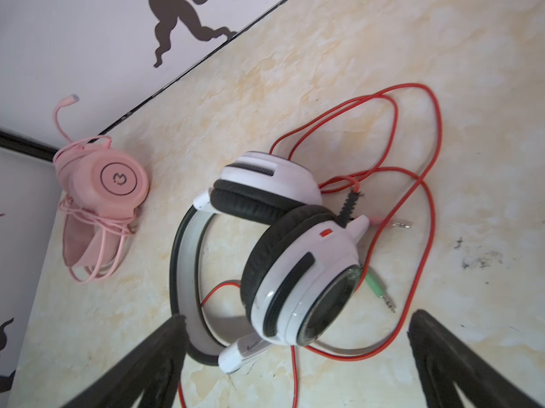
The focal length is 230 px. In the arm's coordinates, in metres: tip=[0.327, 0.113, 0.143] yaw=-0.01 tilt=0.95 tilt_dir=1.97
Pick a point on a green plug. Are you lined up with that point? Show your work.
Green plug: at (377, 284)
Going straight down, the gripper lands at: (368, 304)
Error right in the image ≈ 0.011 m
Error up in the image ≈ 0.016 m
Image right, in the arm's axes = (cos(yaw), sin(yaw)) = (cos(-0.01), sin(-0.01)) = (1.000, -0.010)
Image up, in the arm's axes = (-sin(yaw), cos(yaw)) = (0.010, 1.000)
Move = error right × image right + error up × image up = 0.011 × (1.000, -0.010) + 0.016 × (0.010, 1.000) = (0.011, 0.016) m
Goal = tip + move = (0.327, 0.113) + (0.011, 0.016) = (0.338, 0.129) m
Length of the move = √(0.011² + 0.016²) = 0.019 m
Lined up (within 0.02 m)? 0.019 < 0.02, so yes
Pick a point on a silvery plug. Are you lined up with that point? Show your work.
Silvery plug: at (401, 223)
Going straight down, the gripper lands at: (368, 304)
Error right in the image ≈ 0.037 m
Error up in the image ≈ 0.062 m
Image right, in the arm's axes = (cos(yaw), sin(yaw)) = (cos(-0.01), sin(-0.01)) = (1.000, -0.010)
Image up, in the arm's axes = (-sin(yaw), cos(yaw)) = (0.010, 1.000)
Move = error right × image right + error up × image up = 0.037 × (1.000, -0.010) + 0.062 × (0.010, 1.000) = (0.038, 0.062) m
Goal = tip + move = (0.327, 0.113) + (0.038, 0.062) = (0.365, 0.175) m
Length of the move = √(0.038² + 0.062²) = 0.073 m
Lined up (within 0.02 m)? 0.073 ≥ 0.02, so no
